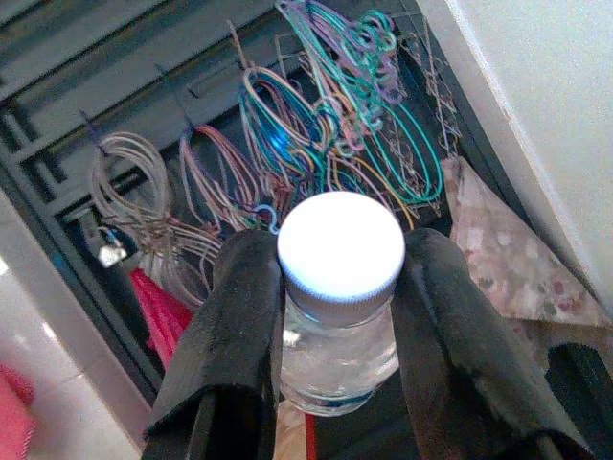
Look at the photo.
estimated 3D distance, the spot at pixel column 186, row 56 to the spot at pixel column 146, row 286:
0.416 metres
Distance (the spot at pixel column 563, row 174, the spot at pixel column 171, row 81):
0.657 metres
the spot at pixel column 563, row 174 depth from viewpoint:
0.536 metres
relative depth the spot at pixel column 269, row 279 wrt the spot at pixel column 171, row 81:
-0.630 metres
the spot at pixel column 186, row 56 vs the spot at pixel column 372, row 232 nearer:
The spot at pixel column 372, row 232
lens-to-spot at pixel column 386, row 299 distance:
0.086 metres
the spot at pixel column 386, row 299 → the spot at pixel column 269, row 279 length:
0.027 metres
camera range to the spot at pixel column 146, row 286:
0.675 metres
